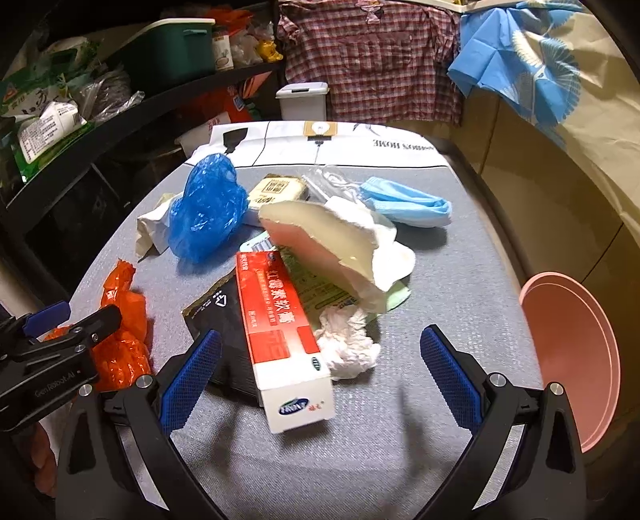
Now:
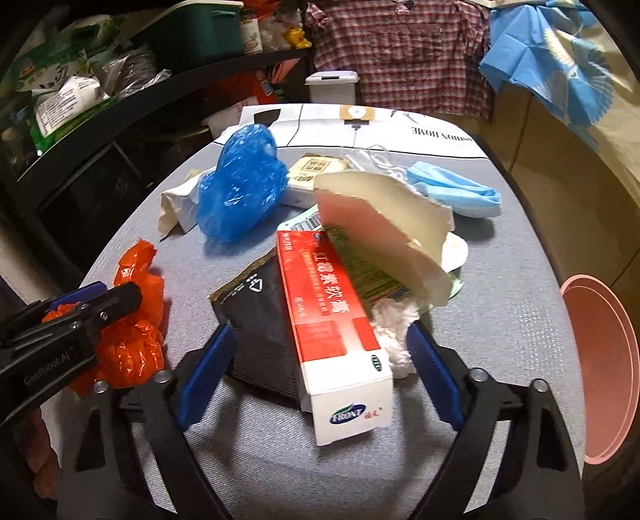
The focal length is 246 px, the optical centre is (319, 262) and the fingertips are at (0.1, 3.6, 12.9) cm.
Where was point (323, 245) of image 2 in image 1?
[276, 264]
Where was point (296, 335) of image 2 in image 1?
[249, 343]
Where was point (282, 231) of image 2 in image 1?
[240, 253]
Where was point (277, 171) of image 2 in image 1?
[237, 195]
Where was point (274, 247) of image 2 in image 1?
[235, 266]
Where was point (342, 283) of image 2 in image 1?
[290, 297]
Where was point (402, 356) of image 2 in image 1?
[351, 357]
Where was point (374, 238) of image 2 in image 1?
[314, 258]
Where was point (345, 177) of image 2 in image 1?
[284, 206]
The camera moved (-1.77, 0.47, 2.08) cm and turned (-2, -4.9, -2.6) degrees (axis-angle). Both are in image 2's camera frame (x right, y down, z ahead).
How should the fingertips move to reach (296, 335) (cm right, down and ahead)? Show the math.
Match in image 1: (249, 343)
Lens distortion: too large to triangulate
Depth ~ 9.6 cm
Right of the camera ~ -0.9 cm
Down from the camera ~ 3.0 cm
Offset = (right, down, depth) - fingertips = (-0.9, 3.0, 9.6) - (0.1, 3.6, 12.9) = (-1.0, -0.6, -3.3) cm
Is that point where the fingertips would close? maybe
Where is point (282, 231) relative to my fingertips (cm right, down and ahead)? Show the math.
Match in image 1: (240, 253)
Lens distortion: too large to triangulate
Depth ~ 15.1 cm
Right of the camera = (x - centre x) * depth / focal length = (282 - 319) * 15.1 / 246 = -2.3 cm
Down from the camera = (y - centre y) * depth / focal length = (231 - 262) * 15.1 / 246 = -1.9 cm
Offset = (right, down, depth) - fingertips = (-2.3, -1.9, 15.1) - (0.1, 3.6, 12.9) = (-2.4, -5.5, 2.2) cm
Is that point where the fingertips would close? no
